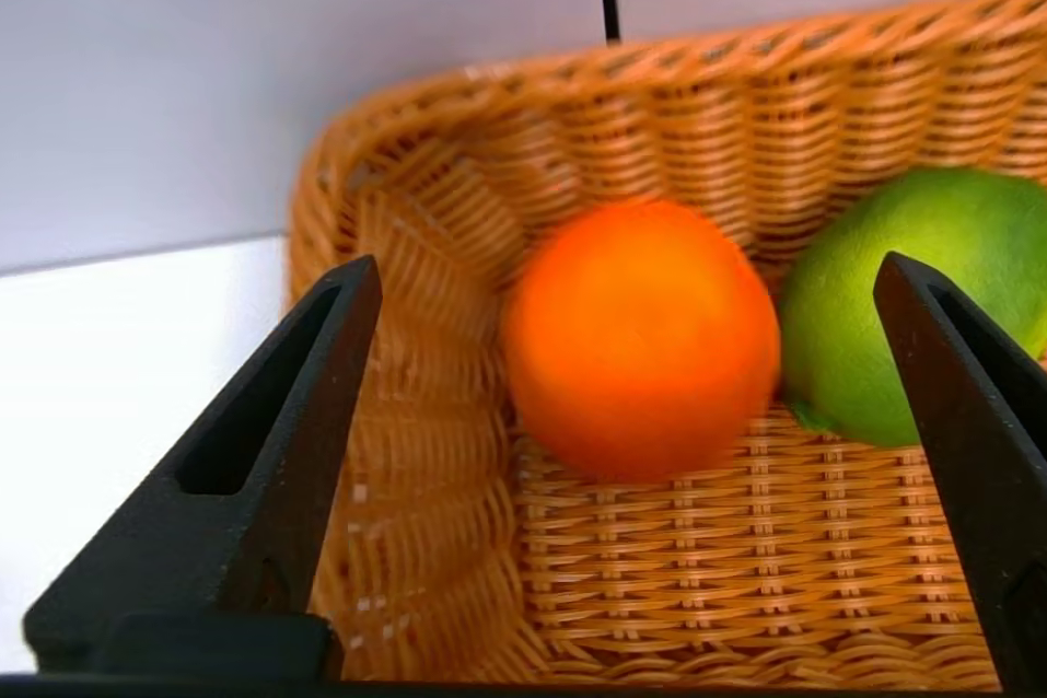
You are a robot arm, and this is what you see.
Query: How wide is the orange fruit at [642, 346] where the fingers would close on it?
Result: The orange fruit at [642, 346]: about 6.7 centimeters.
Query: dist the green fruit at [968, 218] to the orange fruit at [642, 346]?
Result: 8.4 centimeters or so.
